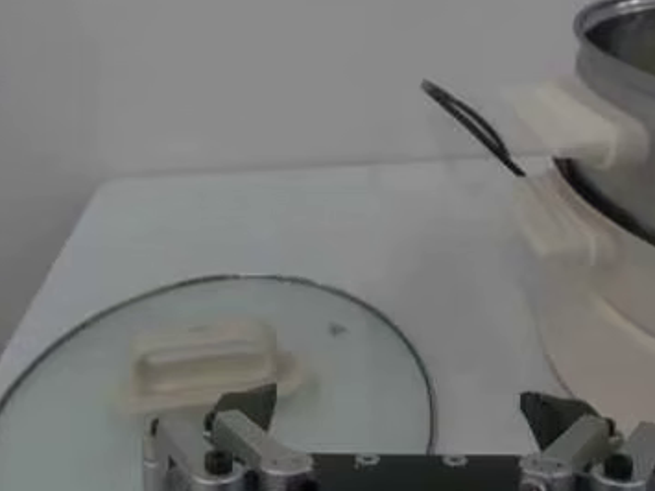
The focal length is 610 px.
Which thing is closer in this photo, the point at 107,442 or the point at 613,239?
the point at 613,239

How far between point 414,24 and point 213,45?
20.1 centimetres

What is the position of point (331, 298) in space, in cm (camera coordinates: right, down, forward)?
(0.4, 4.2, 49.0)

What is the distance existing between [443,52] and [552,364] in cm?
35.4

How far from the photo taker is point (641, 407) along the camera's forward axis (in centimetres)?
33.5

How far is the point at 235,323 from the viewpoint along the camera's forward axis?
37.4 centimetres

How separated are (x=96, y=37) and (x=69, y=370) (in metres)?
0.335

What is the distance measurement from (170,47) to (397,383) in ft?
1.320

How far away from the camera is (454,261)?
534mm

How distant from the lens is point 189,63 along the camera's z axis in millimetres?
617

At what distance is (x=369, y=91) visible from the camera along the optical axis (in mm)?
643

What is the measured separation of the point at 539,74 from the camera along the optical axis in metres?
0.642

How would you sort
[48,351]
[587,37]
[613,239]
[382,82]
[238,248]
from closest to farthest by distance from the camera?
[613,239]
[587,37]
[48,351]
[238,248]
[382,82]

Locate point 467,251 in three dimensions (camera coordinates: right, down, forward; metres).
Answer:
(0.128, 0.006, 0.544)

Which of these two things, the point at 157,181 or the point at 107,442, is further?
the point at 157,181

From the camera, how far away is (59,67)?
612 mm

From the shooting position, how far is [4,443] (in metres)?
0.378

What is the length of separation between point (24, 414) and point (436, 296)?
306 millimetres

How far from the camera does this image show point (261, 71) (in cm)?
62.5

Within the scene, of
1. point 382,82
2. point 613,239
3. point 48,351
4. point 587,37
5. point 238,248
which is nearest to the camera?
point 613,239

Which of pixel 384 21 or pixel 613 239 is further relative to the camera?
pixel 384 21

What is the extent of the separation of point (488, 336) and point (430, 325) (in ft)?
0.145

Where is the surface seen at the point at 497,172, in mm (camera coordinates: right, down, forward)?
(190, -81, 667)
